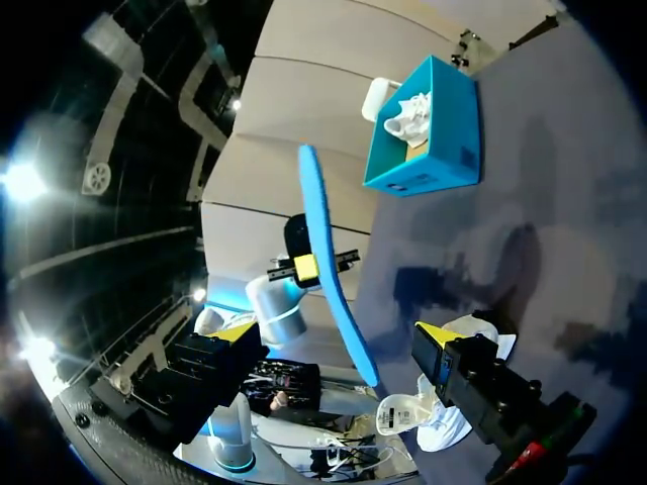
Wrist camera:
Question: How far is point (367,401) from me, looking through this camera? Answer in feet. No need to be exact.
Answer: It's about 4 feet away.

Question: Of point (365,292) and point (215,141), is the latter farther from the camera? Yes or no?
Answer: Yes.

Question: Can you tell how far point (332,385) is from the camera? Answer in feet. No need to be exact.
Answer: It's 4 feet away.

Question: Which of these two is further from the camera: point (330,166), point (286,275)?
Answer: My answer is point (330,166).

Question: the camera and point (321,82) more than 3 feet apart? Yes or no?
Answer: Yes.

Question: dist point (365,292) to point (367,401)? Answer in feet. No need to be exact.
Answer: Somewhere around 3 feet.

